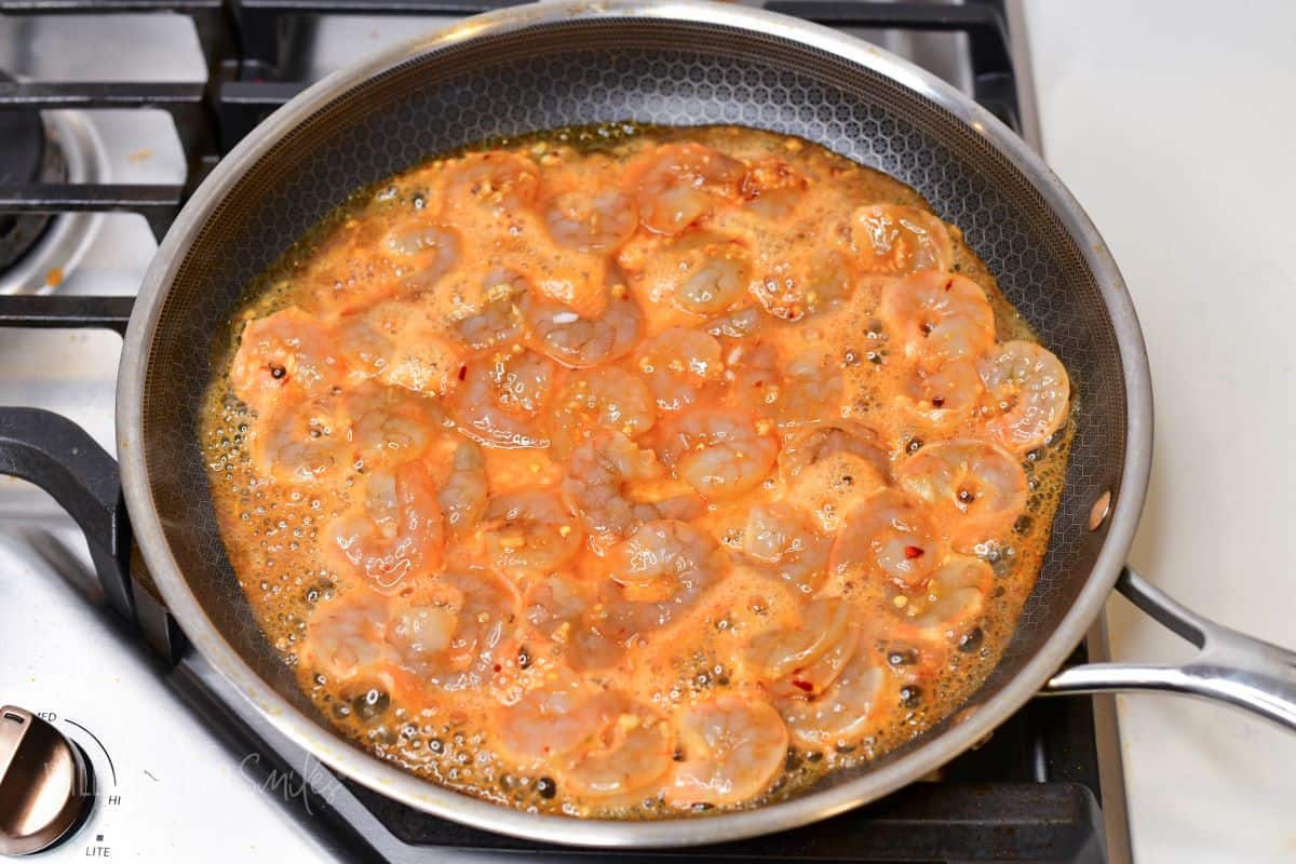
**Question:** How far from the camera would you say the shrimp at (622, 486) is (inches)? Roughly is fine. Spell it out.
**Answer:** Twenty-one inches

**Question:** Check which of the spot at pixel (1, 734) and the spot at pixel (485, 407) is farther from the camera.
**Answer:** The spot at pixel (485, 407)

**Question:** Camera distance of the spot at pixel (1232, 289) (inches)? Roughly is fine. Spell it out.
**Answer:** Twenty-three inches

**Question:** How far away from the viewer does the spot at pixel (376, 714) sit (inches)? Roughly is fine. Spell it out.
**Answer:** Twenty inches

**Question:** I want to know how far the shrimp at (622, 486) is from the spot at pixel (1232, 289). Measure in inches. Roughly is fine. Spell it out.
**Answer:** Eight inches

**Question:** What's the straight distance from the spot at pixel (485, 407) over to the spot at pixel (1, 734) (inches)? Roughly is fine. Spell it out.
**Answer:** Six inches

